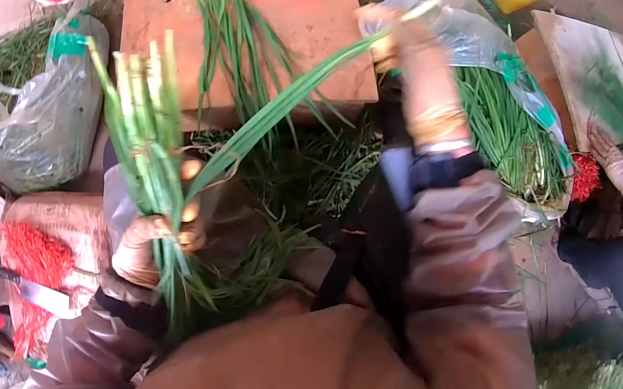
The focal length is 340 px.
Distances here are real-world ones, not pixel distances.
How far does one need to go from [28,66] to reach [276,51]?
69.4 cm

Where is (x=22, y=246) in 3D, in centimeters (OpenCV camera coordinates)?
(-68.6, 12.7, 59.4)

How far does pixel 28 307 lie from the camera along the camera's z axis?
62.7 cm

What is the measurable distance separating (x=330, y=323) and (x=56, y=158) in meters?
0.838

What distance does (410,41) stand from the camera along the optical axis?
0.320 m

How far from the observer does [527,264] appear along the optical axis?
971mm

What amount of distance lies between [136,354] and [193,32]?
58.6 cm

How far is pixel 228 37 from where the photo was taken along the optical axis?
59.8cm

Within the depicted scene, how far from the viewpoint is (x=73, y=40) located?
0.631m

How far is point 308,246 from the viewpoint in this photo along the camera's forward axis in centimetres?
48.9

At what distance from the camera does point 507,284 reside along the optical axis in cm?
31.0

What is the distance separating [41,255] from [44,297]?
135mm

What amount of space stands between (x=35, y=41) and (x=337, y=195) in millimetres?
951

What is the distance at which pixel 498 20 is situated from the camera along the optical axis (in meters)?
1.090

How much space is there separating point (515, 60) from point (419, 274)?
0.691 meters

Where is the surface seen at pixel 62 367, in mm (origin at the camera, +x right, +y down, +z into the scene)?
(-252, 190, 254)

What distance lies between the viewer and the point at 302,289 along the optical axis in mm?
402

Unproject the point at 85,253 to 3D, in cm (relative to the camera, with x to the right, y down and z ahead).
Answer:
(-51.6, 13.9, 65.2)
